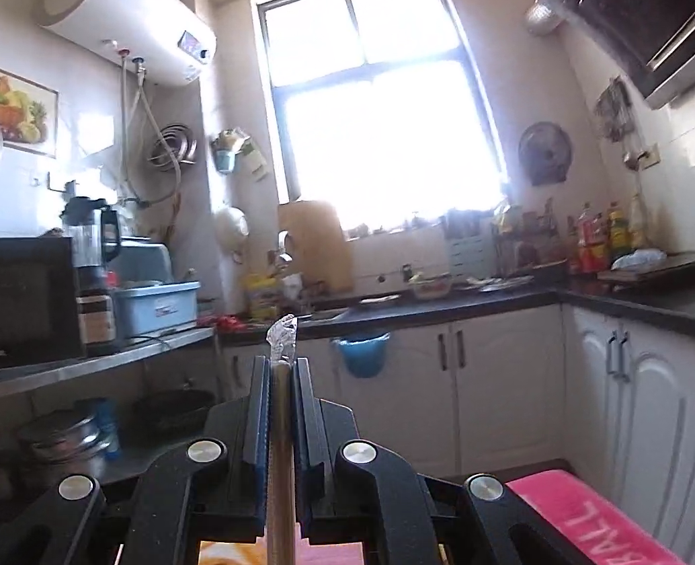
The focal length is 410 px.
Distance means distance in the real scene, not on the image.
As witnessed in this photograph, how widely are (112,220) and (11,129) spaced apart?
21.84 inches

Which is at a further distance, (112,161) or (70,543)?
(112,161)

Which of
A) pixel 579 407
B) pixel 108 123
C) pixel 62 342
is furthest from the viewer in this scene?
pixel 108 123

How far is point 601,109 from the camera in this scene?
1560 millimetres

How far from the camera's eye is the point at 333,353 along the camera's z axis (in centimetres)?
143.3

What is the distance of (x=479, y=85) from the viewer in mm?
1906

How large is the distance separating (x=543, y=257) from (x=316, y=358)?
1075mm

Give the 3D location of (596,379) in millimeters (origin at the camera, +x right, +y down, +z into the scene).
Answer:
(742, 281, 1030)

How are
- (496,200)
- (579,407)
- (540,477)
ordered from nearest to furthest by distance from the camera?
(540,477) → (579,407) → (496,200)

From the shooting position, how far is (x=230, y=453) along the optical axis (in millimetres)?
80

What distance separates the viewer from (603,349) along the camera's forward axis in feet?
3.195

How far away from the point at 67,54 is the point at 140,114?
0.462 metres

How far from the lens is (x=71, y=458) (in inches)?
28.84

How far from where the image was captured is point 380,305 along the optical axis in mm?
1724

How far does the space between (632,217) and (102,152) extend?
7.305 feet

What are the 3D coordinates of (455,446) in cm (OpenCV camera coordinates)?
(40.5, 58.7, 137.6)

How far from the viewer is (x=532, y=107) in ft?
5.879

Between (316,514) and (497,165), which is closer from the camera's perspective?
(316,514)

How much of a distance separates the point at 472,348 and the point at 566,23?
1.695 meters

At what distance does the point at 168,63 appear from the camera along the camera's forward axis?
1.525 meters

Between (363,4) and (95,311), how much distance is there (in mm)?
2240

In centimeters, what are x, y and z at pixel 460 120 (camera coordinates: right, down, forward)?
(60.9, -82.7, 198.0)

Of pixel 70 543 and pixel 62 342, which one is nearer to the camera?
pixel 70 543
